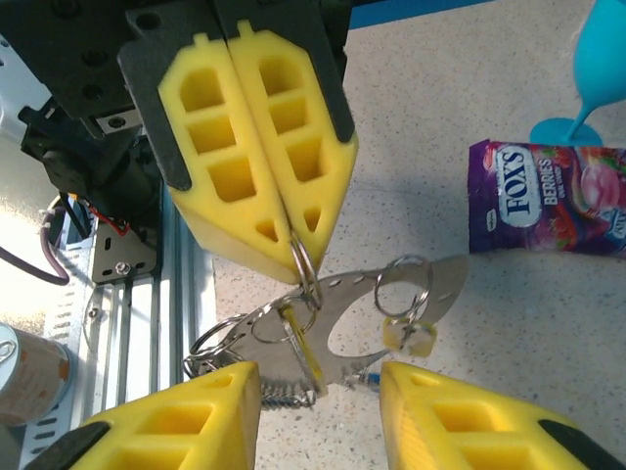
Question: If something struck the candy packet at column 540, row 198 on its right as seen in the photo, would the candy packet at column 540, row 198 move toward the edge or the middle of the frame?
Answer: the middle

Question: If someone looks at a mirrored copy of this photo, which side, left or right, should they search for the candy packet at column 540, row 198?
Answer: left

